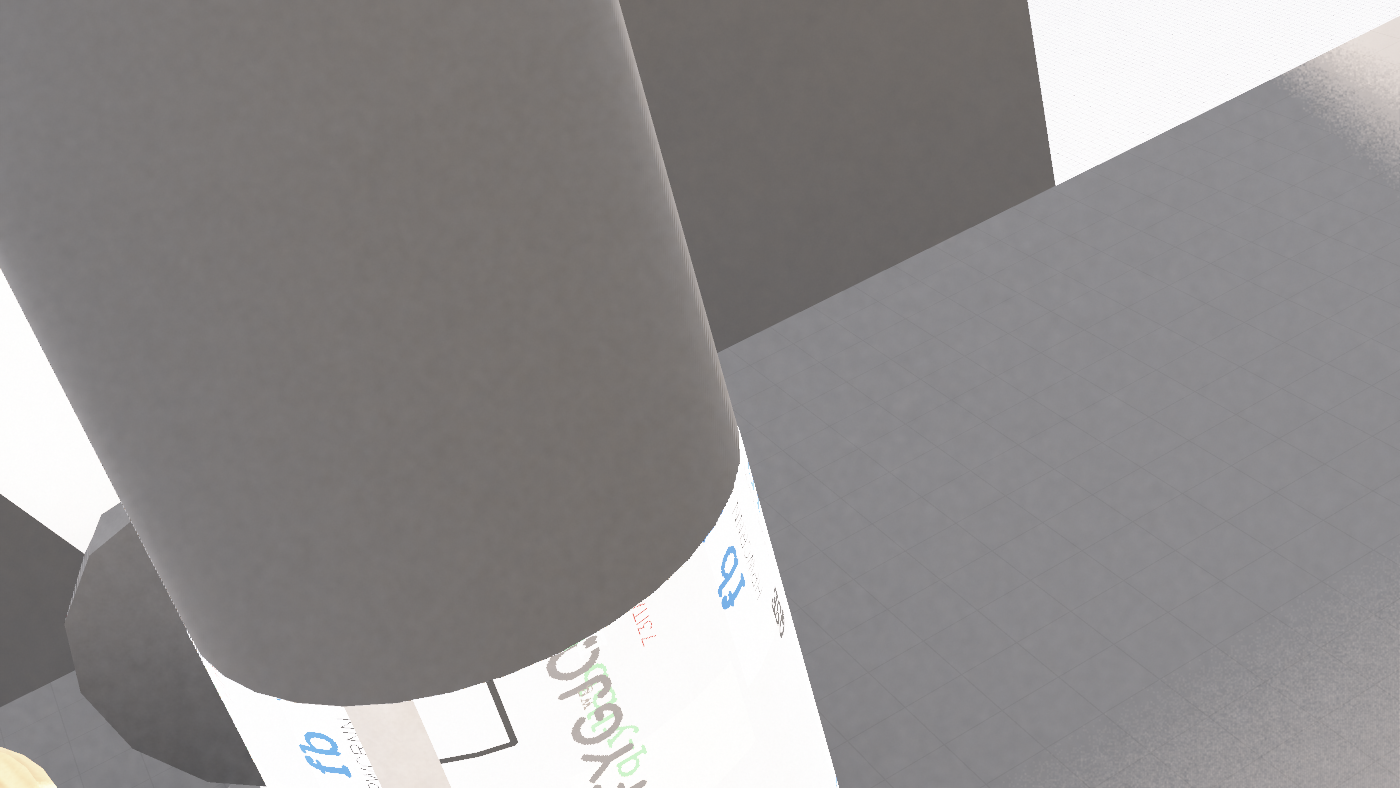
Which is the far one, the spot at pixel (744, 705) or the spot at pixel (169, 151)? Tell me briefly.
=> The spot at pixel (744, 705) is further.
In this picture, how far from the camera is the spot at pixel (1171, 486)? Tell me briefly.
=> About 0.482 meters from the camera.
Now determine: the spot at pixel (1301, 33) or the spot at pixel (84, 46), which is farther from the camera? Tell me briefly.
=> The farther one is the spot at pixel (1301, 33).
Who is nearer to the camera, the spot at pixel (979, 751) or the spot at pixel (300, 438)? Tell me briefly.
=> Should be the spot at pixel (300, 438).
Based on this photo, what's the distance between the spot at pixel (84, 46) and the spot at pixel (169, 151)? Tell me briefly.
=> Looks like 0.015 meters.
What distance is there between the spot at pixel (1301, 33) and the spot at pixel (1171, 486)? Tell me briefly.
=> The distance is about 2.394 meters.
